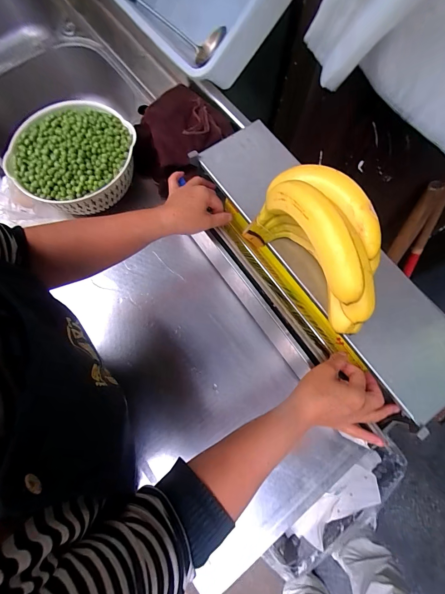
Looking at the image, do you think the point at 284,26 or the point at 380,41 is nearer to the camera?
the point at 380,41

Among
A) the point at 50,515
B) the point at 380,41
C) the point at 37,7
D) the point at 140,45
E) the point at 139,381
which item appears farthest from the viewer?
the point at 37,7

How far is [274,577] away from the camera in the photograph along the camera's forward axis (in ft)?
3.587

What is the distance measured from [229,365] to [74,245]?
0.318 m

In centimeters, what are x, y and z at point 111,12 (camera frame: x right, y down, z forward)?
(-32.1, -82.2, 84.1)

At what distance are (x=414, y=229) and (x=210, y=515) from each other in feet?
2.177

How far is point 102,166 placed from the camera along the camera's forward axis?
0.540 meters

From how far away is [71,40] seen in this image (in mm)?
859

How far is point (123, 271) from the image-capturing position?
58.3 cm

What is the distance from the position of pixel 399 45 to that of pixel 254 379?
49.3 cm

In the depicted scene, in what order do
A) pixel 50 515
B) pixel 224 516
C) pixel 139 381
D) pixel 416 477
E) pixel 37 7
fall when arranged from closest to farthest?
pixel 50 515, pixel 224 516, pixel 139 381, pixel 37 7, pixel 416 477

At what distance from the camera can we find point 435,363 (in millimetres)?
388

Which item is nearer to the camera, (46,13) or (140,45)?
(140,45)

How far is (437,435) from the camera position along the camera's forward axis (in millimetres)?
1269

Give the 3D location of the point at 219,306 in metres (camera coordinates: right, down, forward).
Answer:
(-0.007, 0.019, 0.556)

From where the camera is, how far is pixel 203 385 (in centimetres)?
52.3

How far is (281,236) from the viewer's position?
0.428 meters

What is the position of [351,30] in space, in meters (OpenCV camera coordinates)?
(0.151, -0.311, 0.340)

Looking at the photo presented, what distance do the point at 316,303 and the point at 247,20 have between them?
608 mm

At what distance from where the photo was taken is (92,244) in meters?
0.379

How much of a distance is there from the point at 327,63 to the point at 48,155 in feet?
1.624

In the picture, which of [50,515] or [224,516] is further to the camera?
[224,516]

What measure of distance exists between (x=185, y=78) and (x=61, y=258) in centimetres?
62.2
